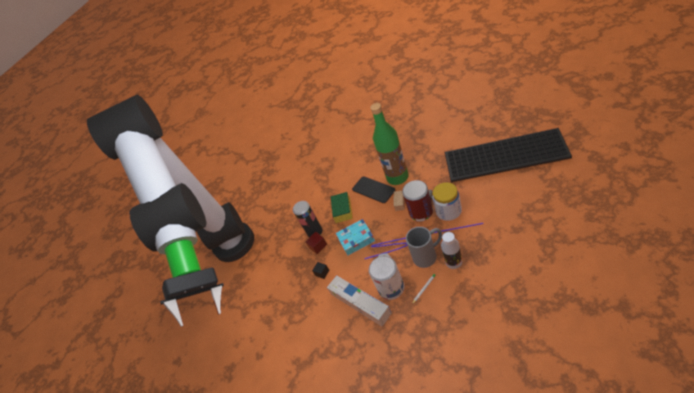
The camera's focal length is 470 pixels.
Query: What is the direct line distance between the spot at pixel (x=125, y=82) and the block located at (x=398, y=201)?
A) 1.92 m B) 1.35 m
Result: A
Query: Camera distance of the sponge located at (x=341, y=207)?
A) 1.47 m B) 0.85 m
Result: A
Query: how far between the sponge located at (x=341, y=207) and the can located at (x=307, y=218)
A) 0.28 m B) 0.13 m C) 1.21 m D) 0.58 m
Result: B
Query: Please tell me the depth of the block located at (x=398, y=201) as seen from the camera.
A) 0.74 m B) 1.44 m
Result: B
Query: the can located at (x=307, y=218) further than 2.6 m from cam
A) Yes B) No
Result: B
Query: What depth does the camera see the spot at pixel (x=109, y=119) at?
A) 0.50 m B) 1.03 m C) 2.12 m D) 0.24 m
Result: B
